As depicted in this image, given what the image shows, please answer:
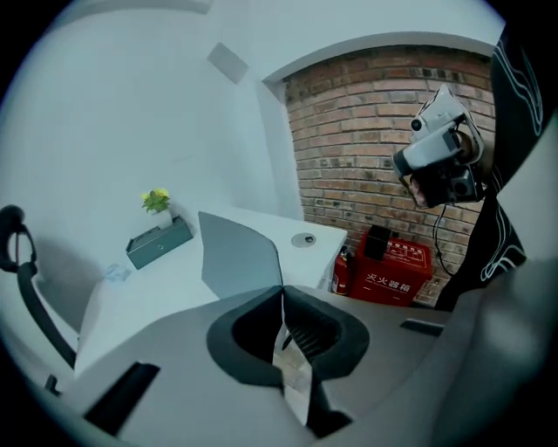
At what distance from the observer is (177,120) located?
0.382 meters

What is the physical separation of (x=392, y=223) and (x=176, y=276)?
871mm

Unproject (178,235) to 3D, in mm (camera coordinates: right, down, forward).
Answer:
(-354, 46, 394)

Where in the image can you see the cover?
[235, 255]

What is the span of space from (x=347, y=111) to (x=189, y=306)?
0.850 m

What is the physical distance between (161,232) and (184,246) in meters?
0.097

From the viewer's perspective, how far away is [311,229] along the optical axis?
1.229 ft

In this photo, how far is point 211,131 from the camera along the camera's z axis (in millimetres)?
501

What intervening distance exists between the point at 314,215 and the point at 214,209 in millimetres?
594

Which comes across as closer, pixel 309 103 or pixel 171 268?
pixel 171 268

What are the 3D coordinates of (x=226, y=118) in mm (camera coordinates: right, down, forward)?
(-264, -518, 527)

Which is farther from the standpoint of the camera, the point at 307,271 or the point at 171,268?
the point at 171,268

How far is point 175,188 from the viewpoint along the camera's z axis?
0.455 metres

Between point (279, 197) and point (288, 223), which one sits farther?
point (279, 197)

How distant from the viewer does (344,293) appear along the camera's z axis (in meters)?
0.714

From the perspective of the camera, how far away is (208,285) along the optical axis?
0.722 feet

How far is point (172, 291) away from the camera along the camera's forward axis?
22.4 cm

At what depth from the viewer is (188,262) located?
314 millimetres
